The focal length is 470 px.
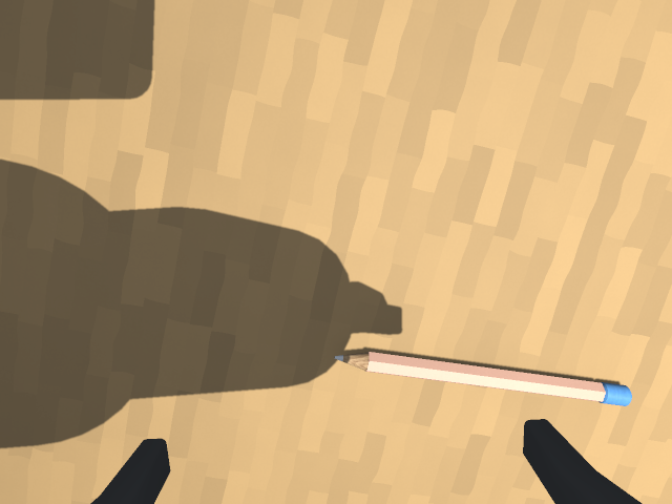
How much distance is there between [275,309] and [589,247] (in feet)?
0.392

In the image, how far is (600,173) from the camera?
0.561ft

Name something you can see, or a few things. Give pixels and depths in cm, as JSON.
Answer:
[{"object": "pencil", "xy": [489, 377], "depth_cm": 17.9}]

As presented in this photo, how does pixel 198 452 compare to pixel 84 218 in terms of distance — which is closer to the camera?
pixel 84 218

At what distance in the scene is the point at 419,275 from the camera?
0.576ft

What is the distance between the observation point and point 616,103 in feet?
0.543

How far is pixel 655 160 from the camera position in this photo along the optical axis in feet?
0.561

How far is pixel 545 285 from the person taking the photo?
18.0 cm

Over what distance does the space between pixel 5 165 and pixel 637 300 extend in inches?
9.19

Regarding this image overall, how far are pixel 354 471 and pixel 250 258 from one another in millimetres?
98

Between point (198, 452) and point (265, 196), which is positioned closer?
point (265, 196)

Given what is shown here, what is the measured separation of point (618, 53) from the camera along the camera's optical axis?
16.1cm

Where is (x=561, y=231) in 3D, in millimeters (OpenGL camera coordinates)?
(83, 8, -175)

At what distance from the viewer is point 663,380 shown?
0.193 metres

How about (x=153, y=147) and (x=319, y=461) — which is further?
(x=319, y=461)

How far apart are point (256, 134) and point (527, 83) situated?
94 mm

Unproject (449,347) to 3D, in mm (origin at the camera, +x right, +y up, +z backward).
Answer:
(44, -37, -183)

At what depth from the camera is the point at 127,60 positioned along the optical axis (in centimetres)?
15.2
